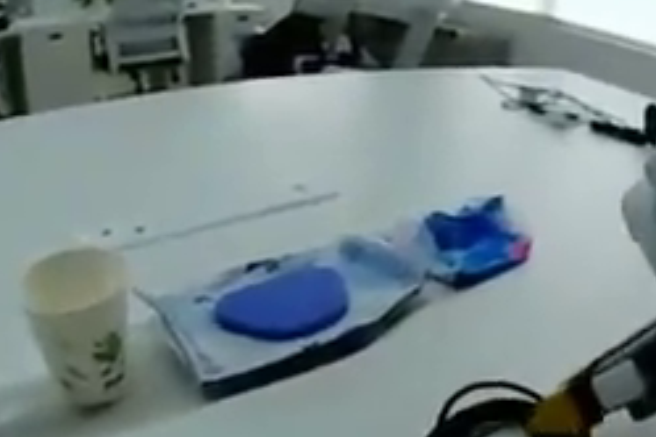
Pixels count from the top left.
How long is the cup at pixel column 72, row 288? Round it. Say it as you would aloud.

Ten centimetres.

